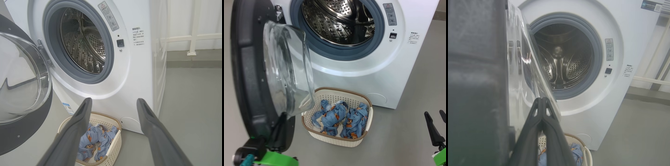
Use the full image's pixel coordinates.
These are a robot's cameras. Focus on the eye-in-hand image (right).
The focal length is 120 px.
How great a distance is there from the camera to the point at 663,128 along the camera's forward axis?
3.147 ft

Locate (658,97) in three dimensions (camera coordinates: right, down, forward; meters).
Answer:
(1.059, 0.156, 1.330)

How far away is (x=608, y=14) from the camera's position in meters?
0.378

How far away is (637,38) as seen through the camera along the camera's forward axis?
405 millimetres

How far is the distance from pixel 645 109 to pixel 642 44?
101.9cm

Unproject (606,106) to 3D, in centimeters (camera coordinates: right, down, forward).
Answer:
(19.9, 9.9, 51.9)

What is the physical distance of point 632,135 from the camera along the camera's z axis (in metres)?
0.829

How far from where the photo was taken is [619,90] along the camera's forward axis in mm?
486

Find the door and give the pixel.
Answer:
(452, 80)

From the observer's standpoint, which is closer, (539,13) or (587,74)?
(539,13)

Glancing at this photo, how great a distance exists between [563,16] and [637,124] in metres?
0.981

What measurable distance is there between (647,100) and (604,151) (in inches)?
38.80

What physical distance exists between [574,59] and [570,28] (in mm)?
123

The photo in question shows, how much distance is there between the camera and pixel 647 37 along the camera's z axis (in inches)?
15.90

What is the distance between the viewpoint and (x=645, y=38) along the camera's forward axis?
15.95 inches

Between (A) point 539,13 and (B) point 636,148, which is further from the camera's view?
(B) point 636,148

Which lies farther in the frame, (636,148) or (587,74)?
(636,148)

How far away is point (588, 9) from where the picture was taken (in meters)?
0.379
